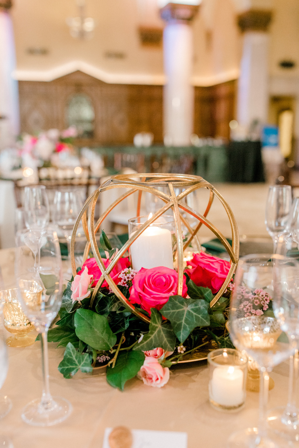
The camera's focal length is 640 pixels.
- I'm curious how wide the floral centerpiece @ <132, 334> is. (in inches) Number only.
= 10.6
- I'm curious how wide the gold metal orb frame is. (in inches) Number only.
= 9.5
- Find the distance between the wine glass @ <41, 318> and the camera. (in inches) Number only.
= 33.3
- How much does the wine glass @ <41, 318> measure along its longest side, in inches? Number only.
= 10.2
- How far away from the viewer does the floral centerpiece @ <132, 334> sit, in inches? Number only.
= 37.2
